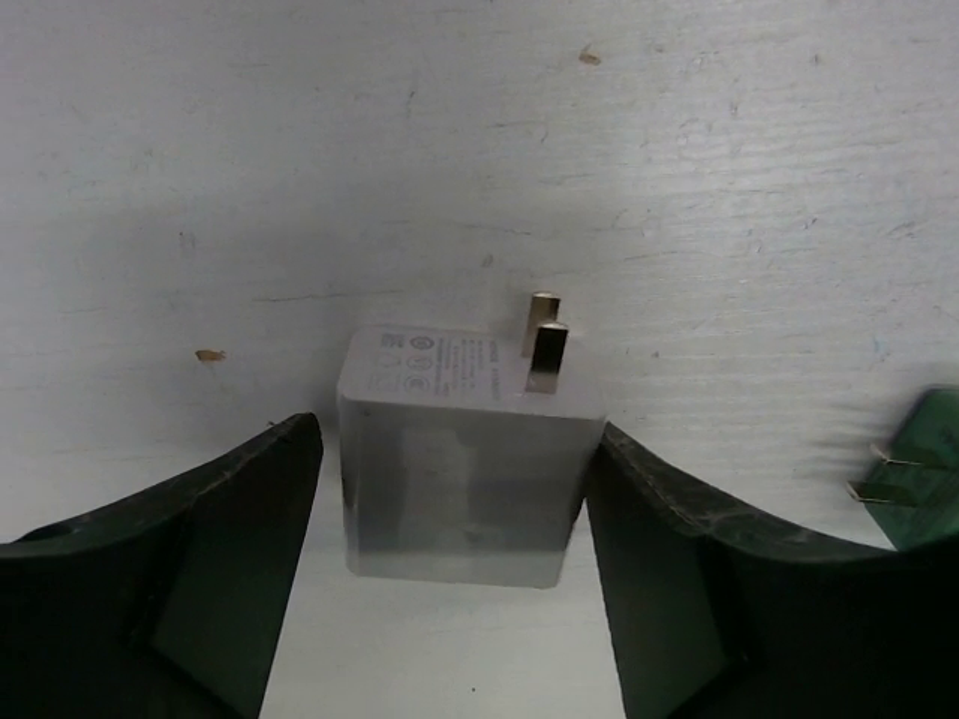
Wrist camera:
If the camera image is displayed rotated a half-turn, which side, right or left, would the green plug be on relative to the white plug adapter? Answer: left
With x counting up from the image's left edge, would assigning the white plug adapter's x to the green plug by mistake give an x that is too small or too large? Answer: too small
